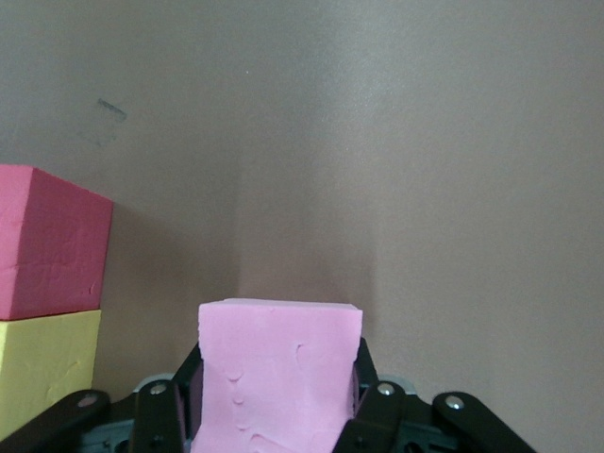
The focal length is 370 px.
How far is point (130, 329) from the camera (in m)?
0.190
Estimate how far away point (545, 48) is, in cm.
21.3
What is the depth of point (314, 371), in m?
0.134
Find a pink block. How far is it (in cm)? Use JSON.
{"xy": [277, 373], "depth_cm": 13.4}
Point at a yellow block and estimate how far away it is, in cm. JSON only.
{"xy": [42, 363], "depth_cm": 14.9}
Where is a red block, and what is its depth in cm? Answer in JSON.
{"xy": [46, 242], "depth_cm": 15.2}
